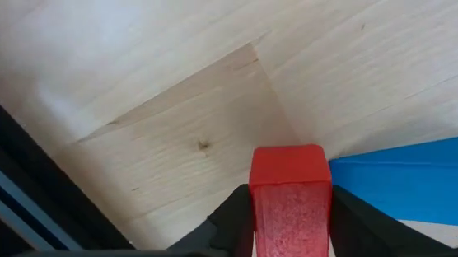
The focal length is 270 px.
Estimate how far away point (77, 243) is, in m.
0.128
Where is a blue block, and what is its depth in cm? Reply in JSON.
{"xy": [427, 181], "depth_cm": 11.1}
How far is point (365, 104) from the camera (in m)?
0.121
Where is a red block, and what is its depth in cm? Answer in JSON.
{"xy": [289, 181], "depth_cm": 9.2}
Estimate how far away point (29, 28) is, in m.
0.103
